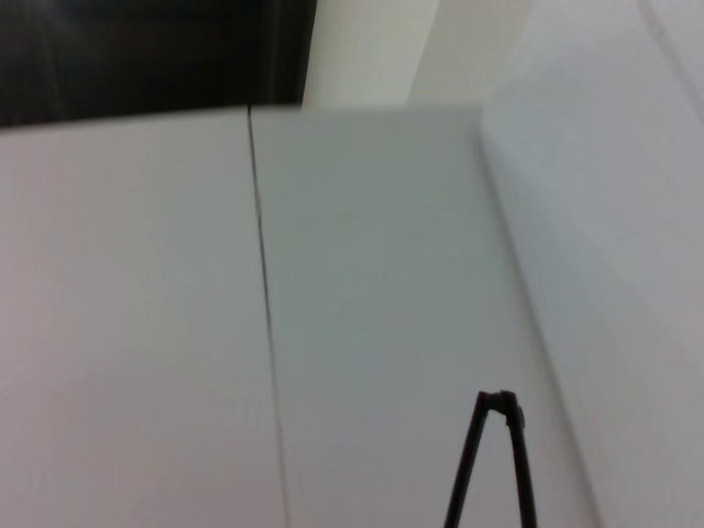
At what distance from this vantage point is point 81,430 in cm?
66.1

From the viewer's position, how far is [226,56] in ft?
6.633

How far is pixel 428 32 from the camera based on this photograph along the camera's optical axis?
1.182 metres

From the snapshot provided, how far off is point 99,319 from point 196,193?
0.615 ft

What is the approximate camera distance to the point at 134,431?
670 mm

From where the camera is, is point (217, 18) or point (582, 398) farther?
point (217, 18)

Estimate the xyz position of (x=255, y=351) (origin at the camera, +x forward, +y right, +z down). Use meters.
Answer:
(0.730, -0.114, 0.094)

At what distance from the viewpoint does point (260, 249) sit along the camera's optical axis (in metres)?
0.785

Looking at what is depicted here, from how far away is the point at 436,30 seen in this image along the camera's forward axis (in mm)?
1153

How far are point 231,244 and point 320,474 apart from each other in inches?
10.99

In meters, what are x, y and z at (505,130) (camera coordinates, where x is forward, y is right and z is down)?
(0.852, 0.186, -0.173)

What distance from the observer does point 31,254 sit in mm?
727

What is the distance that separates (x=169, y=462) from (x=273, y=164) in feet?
1.222

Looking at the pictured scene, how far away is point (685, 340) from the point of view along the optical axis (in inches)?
23.38

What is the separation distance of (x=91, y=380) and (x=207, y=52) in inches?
59.63

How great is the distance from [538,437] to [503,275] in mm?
199

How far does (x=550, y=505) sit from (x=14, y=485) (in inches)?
21.24

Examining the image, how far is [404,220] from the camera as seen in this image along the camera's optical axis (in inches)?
32.98

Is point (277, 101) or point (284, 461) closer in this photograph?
point (284, 461)

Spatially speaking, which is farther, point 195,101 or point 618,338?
point 195,101

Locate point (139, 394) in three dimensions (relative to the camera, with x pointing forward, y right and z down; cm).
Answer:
(68.6, -22.5, 13.2)
